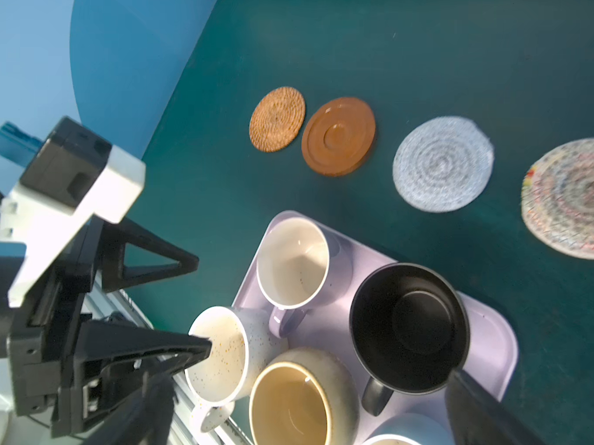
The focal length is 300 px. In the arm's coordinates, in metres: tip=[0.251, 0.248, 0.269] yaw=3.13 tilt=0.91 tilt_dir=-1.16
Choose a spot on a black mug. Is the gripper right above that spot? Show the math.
Black mug: pixel (409, 324)
Going straight down, the gripper lands at: (412, 348)
Error right in the image ≈ 0.000 m
Error up in the image ≈ 0.021 m
Image right, in the arm's axes = (cos(yaw), sin(yaw)) = (cos(3.13), sin(3.13)) = (-1.000, 0.012)
Image up, in the arm's axes = (-sin(yaw), cos(yaw)) = (-0.012, -1.000)
Move = error right × image right + error up × image up = 0.000 × (-1.000, 0.012) + 0.021 × (-0.012, -1.000) = (0.000, -0.021) m
Goal = tip + move = (0.251, 0.248) + (0.000, -0.021) = (0.251, 0.227) m
Length of the move = √(0.000² + (-0.021)²) = 0.021 m
Lined up (within 0.02 m)? 0.021 ≥ 0.02, so no
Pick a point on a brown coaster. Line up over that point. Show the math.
Brown coaster: pixel (278, 115)
Going straight down, the gripper lands at: (412, 348)
Error right in the image ≈ -0.168 m
Error up in the image ≈ 0.327 m
Image right, in the arm's axes = (cos(yaw), sin(yaw)) = (cos(3.13), sin(3.13)) = (-1.000, 0.012)
Image up, in the arm's axes = (-sin(yaw), cos(yaw)) = (-0.012, -1.000)
Move = error right × image right + error up × image up = -0.168 × (-1.000, 0.012) + 0.327 × (-0.012, -1.000) = (0.164, -0.329) m
Goal = tip + move = (0.251, 0.248) + (0.164, -0.329) = (0.415, -0.081) m
Length of the move = √(0.164² + (-0.329)²) = 0.368 m
Lined up already (within 0.02 m)? 0.368 ≥ 0.02, so no
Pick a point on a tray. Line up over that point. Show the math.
Tray: pixel (321, 332)
Going straight down, the gripper lands at: (412, 348)
Error right in the image ≈ -0.105 m
Error up in the image ≈ 0.015 m
Image right, in the arm's axes = (cos(yaw), sin(yaw)) = (cos(3.13), sin(3.13)) = (-1.000, 0.012)
Image up, in the arm's axes = (-sin(yaw), cos(yaw)) = (-0.012, -1.000)
Move = error right × image right + error up × image up = -0.105 × (-1.000, 0.012) + 0.015 × (-0.012, -1.000) = (0.105, -0.016) m
Goal = tip + move = (0.251, 0.248) + (0.105, -0.016) = (0.356, 0.232) m
Length of the move = √(0.105² + (-0.016)²) = 0.106 m
Lined up already (within 0.02 m)? 0.106 ≥ 0.02, so no
